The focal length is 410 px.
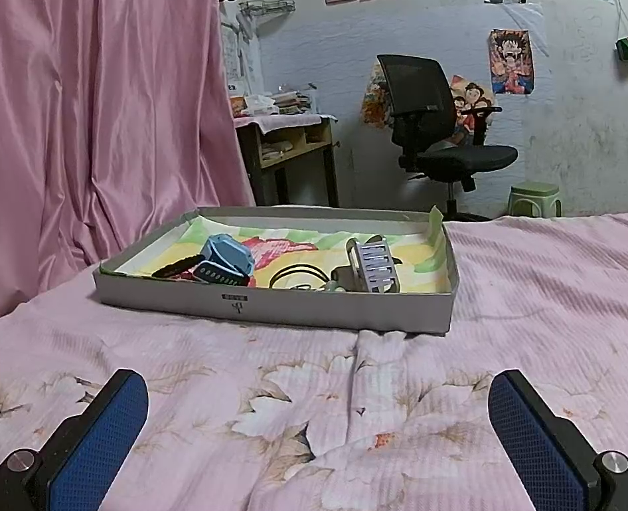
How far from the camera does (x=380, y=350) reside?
0.907 ft

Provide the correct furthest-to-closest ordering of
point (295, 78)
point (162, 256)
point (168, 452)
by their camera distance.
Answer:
point (295, 78) > point (162, 256) > point (168, 452)

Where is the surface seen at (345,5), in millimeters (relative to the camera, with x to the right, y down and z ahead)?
(170, -1352, 1910)

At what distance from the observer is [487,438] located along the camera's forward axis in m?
0.182

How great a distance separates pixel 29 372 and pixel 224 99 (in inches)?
40.10

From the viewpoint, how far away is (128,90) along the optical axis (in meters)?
0.982

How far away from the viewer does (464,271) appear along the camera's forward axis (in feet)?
1.341

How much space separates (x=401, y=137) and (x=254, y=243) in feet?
4.553

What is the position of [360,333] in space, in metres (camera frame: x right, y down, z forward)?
(0.036, 0.060, 0.312)

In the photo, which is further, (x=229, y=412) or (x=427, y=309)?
(x=427, y=309)

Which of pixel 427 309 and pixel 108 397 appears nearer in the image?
pixel 108 397

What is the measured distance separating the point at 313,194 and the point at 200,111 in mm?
1230

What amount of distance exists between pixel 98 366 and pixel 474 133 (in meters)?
2.011

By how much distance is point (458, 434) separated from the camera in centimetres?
18.5

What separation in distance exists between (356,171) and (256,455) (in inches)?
82.75

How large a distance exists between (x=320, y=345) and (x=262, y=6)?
216.1 centimetres

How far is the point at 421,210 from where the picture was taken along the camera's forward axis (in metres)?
2.172

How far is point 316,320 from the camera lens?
323 mm

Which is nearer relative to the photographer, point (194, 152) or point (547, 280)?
point (547, 280)

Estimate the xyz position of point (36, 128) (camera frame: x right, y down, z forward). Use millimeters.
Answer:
(-513, -234, 599)

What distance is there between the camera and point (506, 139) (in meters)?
1.928

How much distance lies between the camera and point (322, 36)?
78.86 inches

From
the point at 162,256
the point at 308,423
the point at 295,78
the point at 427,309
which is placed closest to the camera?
the point at 308,423
